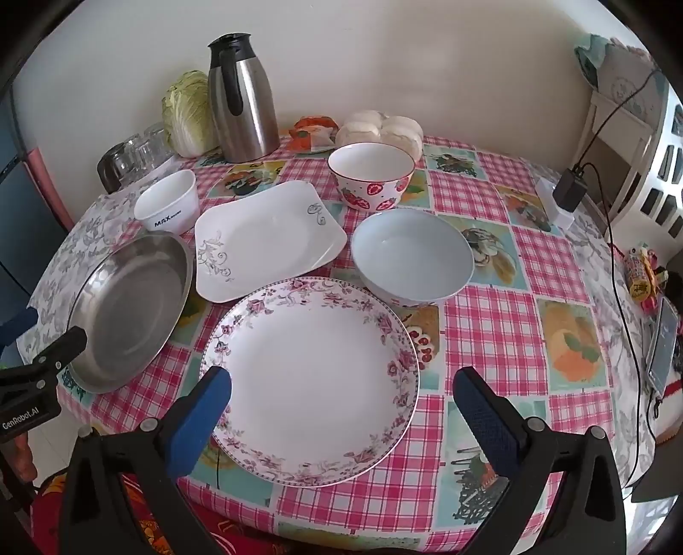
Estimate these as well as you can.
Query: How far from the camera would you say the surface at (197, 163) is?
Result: 18.8 in
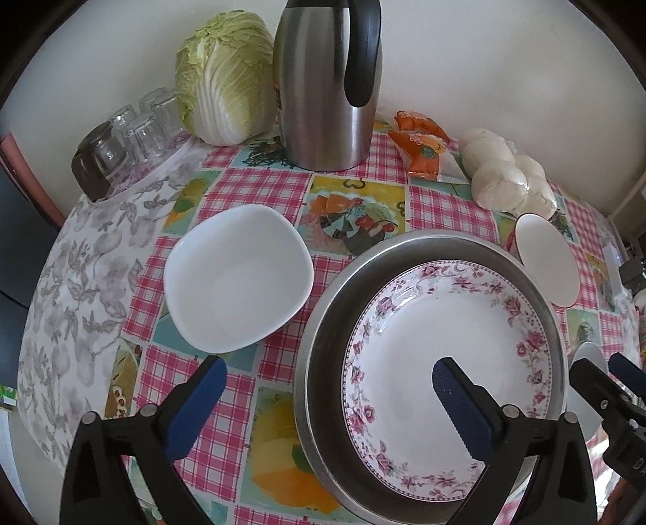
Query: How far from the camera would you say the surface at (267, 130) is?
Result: 14.4 in
